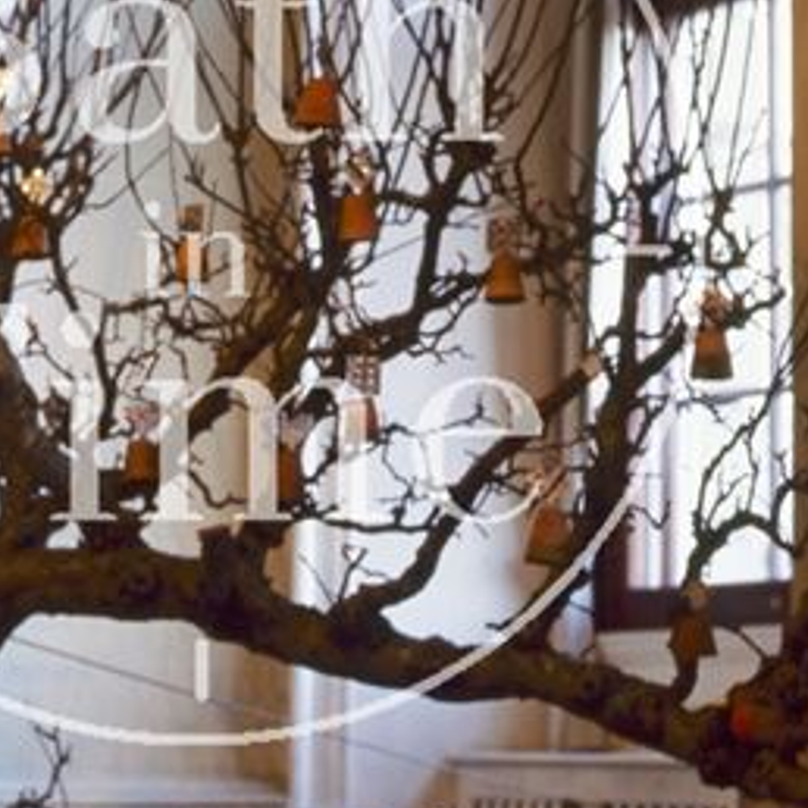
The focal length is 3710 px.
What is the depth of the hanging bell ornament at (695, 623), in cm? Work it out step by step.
Edges: (684, 587), (699, 662)
True span ≈ 17.0 cm
Span in pixels = √((699 − 684)² + (662 − 587)²) = 76 px
Distance from the camera = focal length × true span / span in pixels = 3710 × 17.0 / 76 = 829.9 cm
